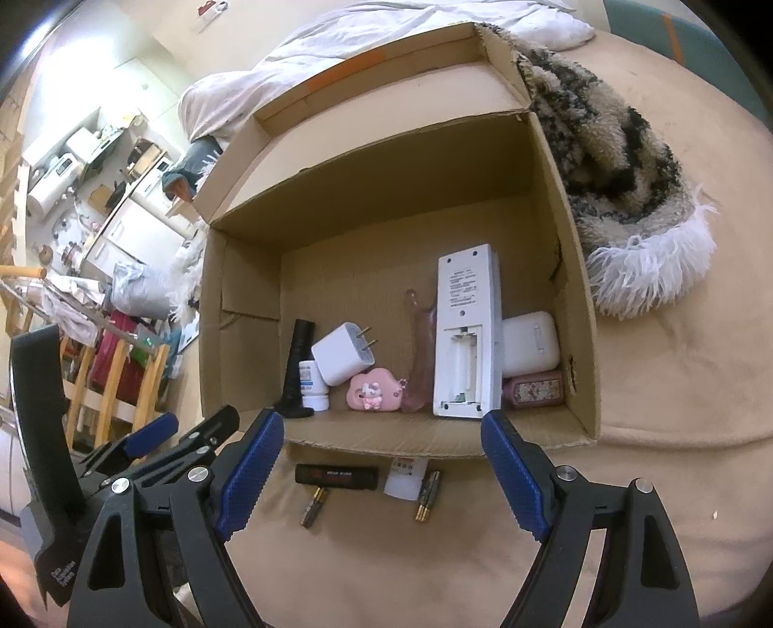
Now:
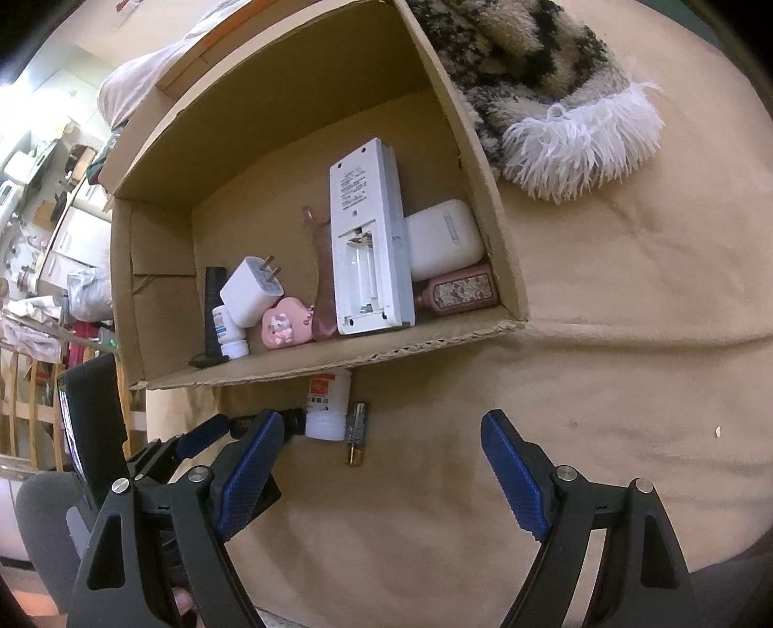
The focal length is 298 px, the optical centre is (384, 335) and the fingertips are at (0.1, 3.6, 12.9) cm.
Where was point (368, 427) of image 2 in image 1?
[440, 492]
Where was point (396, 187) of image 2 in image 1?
[498, 293]
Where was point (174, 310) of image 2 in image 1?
[256, 351]
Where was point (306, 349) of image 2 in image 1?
[394, 419]
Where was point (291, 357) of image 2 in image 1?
[381, 426]
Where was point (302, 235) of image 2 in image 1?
[399, 313]
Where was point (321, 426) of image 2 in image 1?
[399, 486]
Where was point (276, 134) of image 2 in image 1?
[384, 208]
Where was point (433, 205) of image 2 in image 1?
[524, 313]
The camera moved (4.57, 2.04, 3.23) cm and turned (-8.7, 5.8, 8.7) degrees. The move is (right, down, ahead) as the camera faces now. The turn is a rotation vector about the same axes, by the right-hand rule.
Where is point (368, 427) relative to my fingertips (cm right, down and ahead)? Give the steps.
In image 1: (440, 492)
Lens distortion: too large to triangulate
Estimated depth: about 18.3 cm
Right of the camera: about -1.0 cm
Down from the camera: about 5.8 cm
From the fingertips = (right, down, depth) - fingertips = (-1.0, 5.8, 18.3) - (0.1, 3.6, 12.9) = (-1.1, 2.2, 5.4) cm
Is that point where the fingertips would close? no
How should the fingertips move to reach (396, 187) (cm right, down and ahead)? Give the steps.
In image 1: (498, 293)
Lens distortion: too large to triangulate
Estimated depth: about 16.4 cm
Right of the camera: about 0.7 cm
Down from the camera: about -8.9 cm
From the fingertips = (right, down, depth) - fingertips = (0.7, -8.9, 16.4) - (0.1, 3.6, 12.9) = (0.6, -12.5, 3.5) cm
Is that point where the fingertips would close? no
